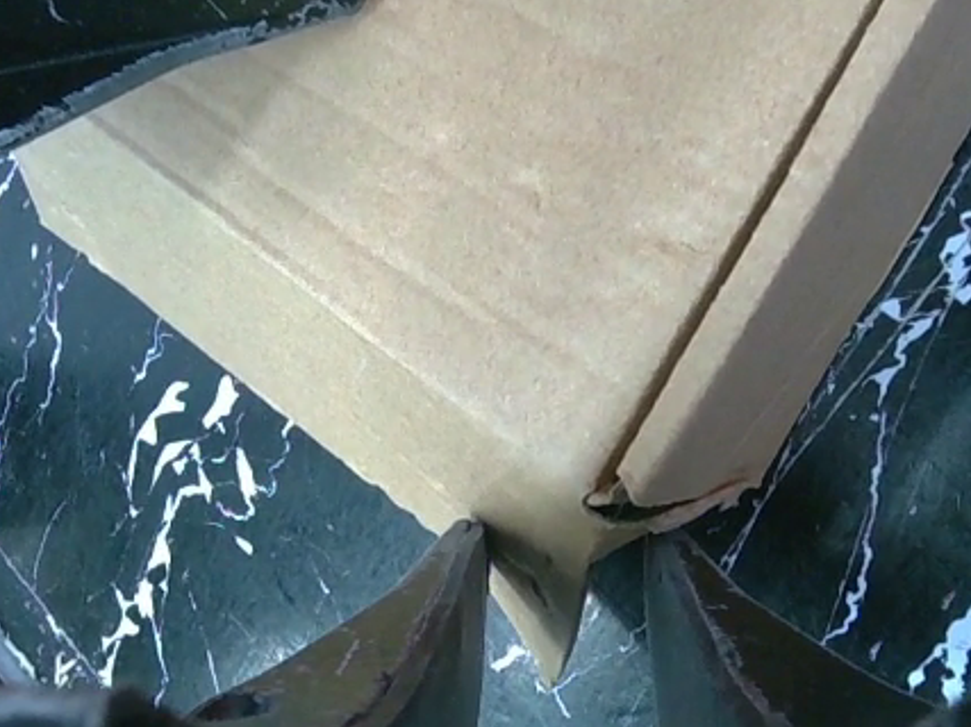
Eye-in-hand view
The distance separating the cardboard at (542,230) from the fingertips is 5.6 cm.
